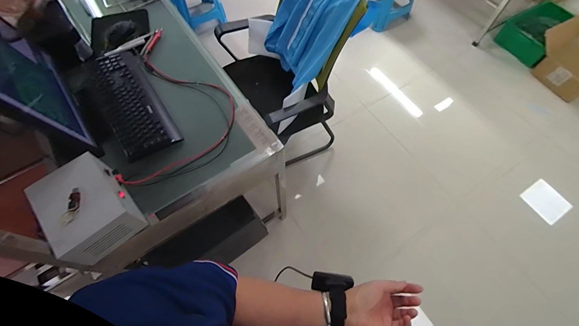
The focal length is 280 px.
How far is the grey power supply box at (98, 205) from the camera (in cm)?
65.6
